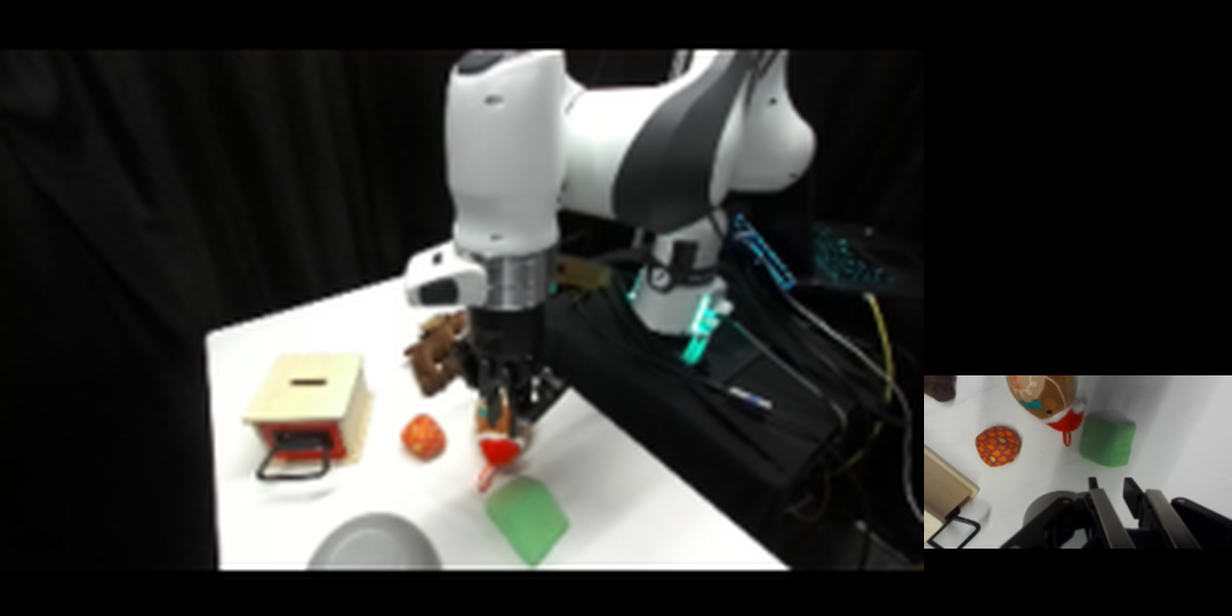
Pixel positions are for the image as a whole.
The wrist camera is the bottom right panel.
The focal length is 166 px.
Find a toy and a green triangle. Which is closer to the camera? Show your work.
Toy: at (1048, 396), depth ~ 22.6 cm
Green triangle: at (1107, 440), depth ~ 28.3 cm
Depths: 22.6 < 28.3
Closer to the camera: toy
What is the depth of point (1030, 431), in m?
0.311
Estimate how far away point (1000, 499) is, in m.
0.353
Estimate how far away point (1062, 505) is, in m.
0.104
